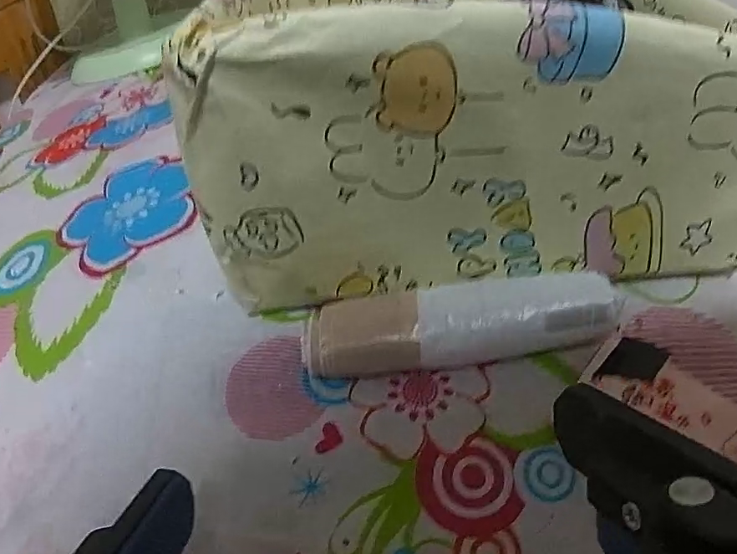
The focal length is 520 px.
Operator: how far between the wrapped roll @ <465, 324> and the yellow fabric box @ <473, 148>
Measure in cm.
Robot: 4.9
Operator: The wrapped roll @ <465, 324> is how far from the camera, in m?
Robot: 0.146
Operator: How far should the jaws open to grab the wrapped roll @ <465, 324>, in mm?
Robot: 25
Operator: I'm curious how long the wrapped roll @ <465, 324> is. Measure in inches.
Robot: 3.8
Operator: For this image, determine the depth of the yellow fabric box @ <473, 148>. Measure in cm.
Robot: 12.5
